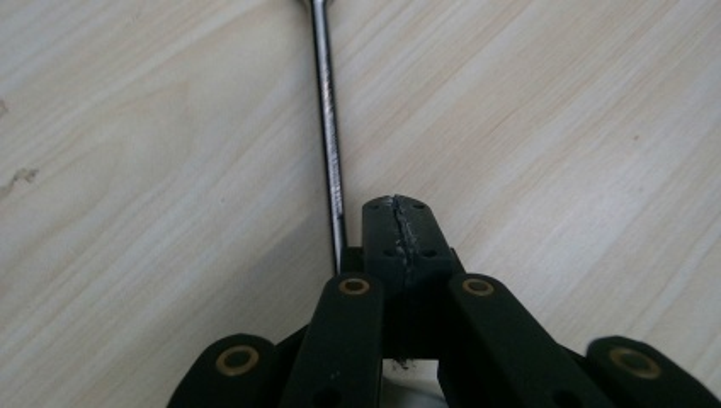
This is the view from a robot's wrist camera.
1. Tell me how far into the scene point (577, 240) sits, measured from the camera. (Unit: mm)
130
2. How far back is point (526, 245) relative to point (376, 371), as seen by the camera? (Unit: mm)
77
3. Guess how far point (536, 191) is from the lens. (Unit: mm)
132
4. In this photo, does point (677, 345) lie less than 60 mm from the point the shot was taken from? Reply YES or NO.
NO
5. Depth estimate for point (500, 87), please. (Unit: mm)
137
